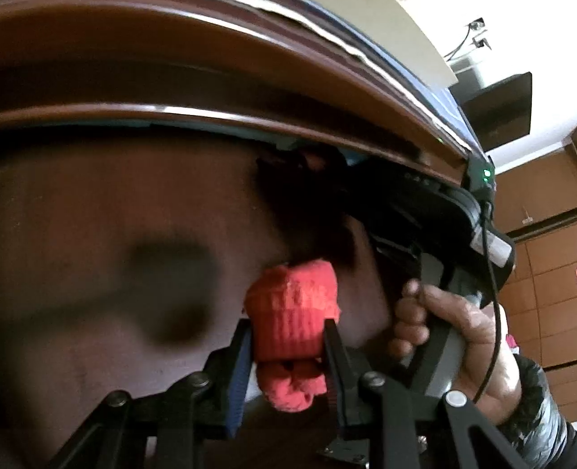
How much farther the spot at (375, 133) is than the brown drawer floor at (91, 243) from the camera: 3 centimetres.
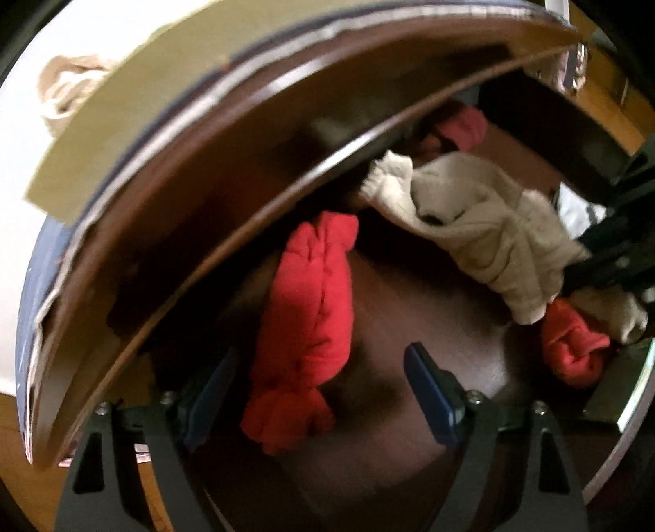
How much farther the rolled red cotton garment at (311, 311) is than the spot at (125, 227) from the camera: 9 centimetres.
